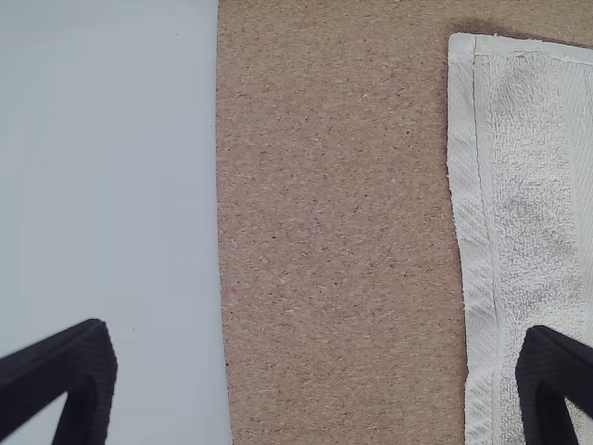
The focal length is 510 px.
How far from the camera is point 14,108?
217mm

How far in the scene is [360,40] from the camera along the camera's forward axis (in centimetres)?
21.5

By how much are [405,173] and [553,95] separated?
3.40 inches

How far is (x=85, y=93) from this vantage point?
21.7 cm

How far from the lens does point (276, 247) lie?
0.214 meters

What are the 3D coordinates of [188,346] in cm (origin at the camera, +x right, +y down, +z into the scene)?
(-5.8, 5.0, 21.5)

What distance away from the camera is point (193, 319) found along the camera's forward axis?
21.5 cm

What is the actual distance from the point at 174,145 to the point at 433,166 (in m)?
0.113

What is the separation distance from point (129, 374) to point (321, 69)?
164 millimetres

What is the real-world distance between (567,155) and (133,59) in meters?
0.211

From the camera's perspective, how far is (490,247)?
213 millimetres

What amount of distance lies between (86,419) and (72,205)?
16.0cm

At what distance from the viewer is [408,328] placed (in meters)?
0.213

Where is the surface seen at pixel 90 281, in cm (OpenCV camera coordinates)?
(-10.7, 2.3, 21.5)

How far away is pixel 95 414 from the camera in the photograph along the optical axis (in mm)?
85

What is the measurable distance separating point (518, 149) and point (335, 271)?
9.8 centimetres

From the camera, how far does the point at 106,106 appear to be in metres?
0.217

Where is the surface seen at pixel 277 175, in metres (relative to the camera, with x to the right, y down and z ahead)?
(-0.018, -0.024, 0.215)
